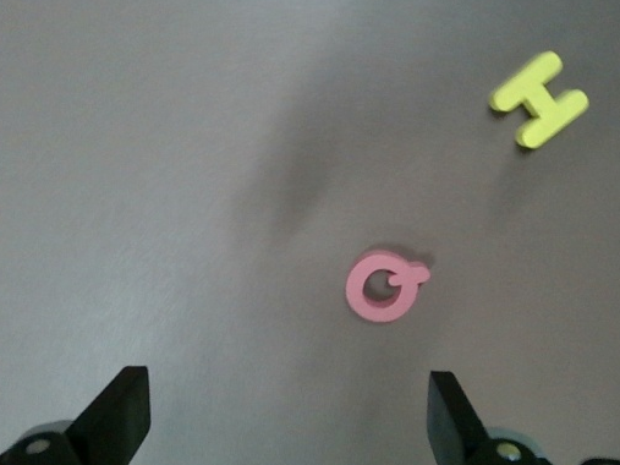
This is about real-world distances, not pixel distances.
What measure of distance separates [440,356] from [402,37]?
5.89 inches

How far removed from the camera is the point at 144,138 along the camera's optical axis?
0.209 meters

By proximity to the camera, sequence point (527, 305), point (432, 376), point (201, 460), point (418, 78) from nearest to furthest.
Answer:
1. point (432, 376)
2. point (418, 78)
3. point (527, 305)
4. point (201, 460)

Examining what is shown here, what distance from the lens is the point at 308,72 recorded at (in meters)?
0.202

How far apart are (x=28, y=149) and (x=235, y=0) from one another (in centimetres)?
11.3

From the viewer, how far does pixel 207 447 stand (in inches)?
9.63

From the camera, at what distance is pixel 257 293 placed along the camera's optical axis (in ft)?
0.740

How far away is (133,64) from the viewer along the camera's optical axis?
202mm

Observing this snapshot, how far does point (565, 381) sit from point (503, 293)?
58 mm

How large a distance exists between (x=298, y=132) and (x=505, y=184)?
96 mm

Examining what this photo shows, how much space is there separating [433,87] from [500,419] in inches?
6.55

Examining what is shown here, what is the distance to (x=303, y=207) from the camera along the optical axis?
21.6cm

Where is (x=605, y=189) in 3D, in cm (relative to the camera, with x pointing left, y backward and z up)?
(-13.5, -21.2, 2.0)

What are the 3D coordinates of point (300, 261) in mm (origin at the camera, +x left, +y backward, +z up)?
(4, -222, -13)

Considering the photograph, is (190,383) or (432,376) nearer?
(432,376)

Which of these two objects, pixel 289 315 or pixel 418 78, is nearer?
pixel 418 78

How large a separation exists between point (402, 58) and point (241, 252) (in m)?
0.113

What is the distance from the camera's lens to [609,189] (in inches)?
8.33

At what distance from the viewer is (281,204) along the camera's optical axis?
216 mm

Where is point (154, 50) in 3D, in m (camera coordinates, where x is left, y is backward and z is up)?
(0.067, -0.201, 0.078)

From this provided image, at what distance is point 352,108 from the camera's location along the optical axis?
0.205 metres

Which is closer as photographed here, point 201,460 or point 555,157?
point 555,157

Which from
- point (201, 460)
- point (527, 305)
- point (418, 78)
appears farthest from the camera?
point (201, 460)
